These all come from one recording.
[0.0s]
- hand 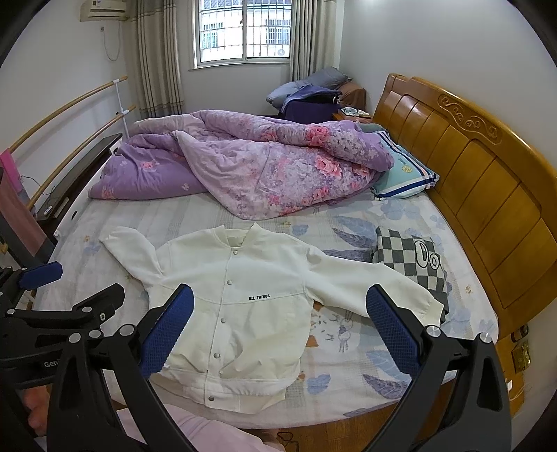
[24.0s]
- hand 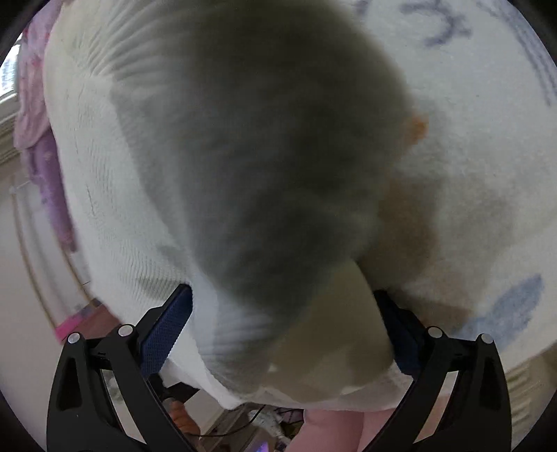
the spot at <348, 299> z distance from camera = 80 millimeters
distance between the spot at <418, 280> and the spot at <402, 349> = 35 millimeters
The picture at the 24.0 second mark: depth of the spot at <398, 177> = 75 millimeters
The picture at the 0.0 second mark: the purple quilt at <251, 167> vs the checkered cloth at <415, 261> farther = The purple quilt
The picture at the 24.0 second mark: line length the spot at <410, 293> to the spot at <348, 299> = 42 millimeters
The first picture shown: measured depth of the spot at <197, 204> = 921 millimeters
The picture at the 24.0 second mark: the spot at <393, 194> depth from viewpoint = 79 millimeters
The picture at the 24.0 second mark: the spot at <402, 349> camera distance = 72 millimeters
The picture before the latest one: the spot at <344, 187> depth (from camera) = 875 millimeters
